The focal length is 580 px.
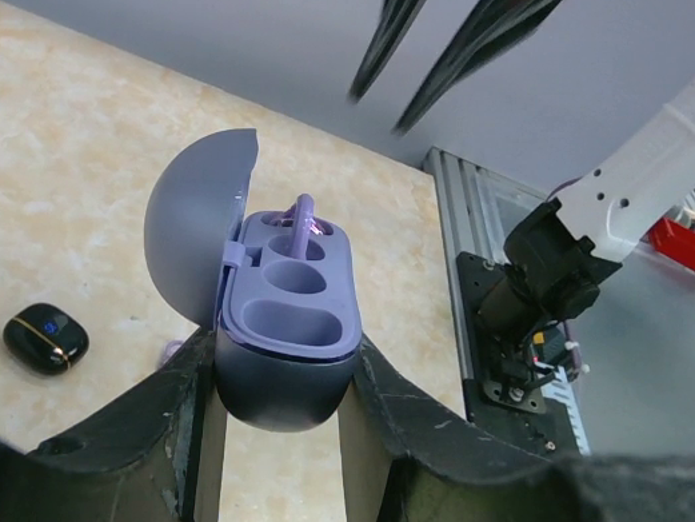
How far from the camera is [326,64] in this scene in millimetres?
758

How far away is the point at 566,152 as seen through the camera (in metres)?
0.853

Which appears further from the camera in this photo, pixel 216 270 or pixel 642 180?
pixel 642 180

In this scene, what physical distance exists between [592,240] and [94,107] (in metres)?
0.497

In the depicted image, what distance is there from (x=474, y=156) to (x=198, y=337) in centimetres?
78.0

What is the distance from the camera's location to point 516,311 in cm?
57.8

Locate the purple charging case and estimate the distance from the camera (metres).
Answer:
[288,333], 0.109 metres

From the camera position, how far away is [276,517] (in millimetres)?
388

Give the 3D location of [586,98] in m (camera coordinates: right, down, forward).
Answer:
(0.310, -0.213, 0.794)

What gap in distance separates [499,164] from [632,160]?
1.265 ft

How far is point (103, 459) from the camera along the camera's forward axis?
64 millimetres

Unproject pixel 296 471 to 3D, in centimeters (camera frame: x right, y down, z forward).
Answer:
(-3.8, 15.4, 41.7)

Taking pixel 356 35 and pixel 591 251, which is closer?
pixel 591 251

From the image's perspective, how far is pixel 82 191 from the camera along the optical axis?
1.632ft

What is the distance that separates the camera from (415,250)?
66.6 centimetres

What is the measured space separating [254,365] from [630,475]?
7.3 centimetres

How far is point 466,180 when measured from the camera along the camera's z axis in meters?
0.820

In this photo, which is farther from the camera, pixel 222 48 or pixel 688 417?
pixel 222 48
